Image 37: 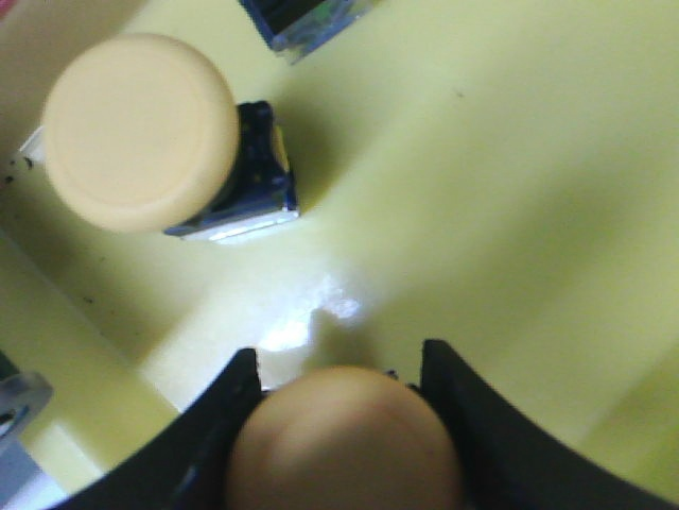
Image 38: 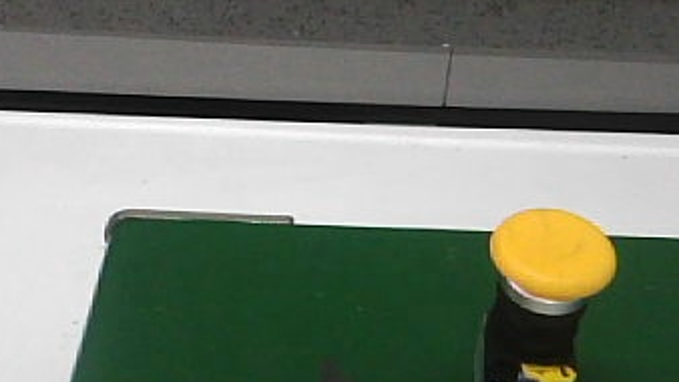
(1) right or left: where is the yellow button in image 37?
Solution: left
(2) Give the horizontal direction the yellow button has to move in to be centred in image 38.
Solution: left
